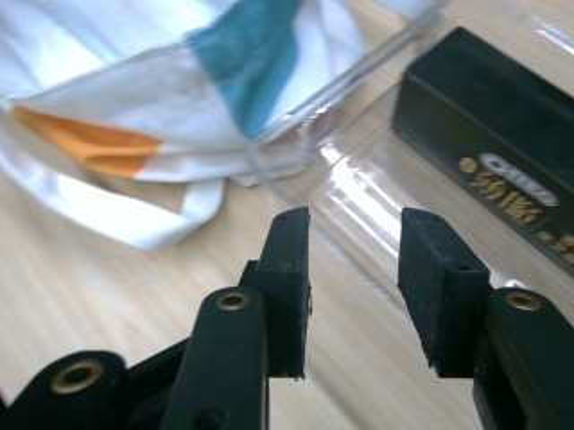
> Estimate how far from the lens pixel (278, 364) is. Round it. Reply in plain English.
I'd say 3 inches.
> does the camera sit more than 5.9 inches from pixel (375, 33)
Yes
> How far away from the viewer does pixel (402, 352) sit? Round it. Reply in plain English.
8 inches from the camera.
> Please tell me the depth of pixel (501, 208) as seen from the camera. Round it. Reply in plain English.
Roughly 8 inches.
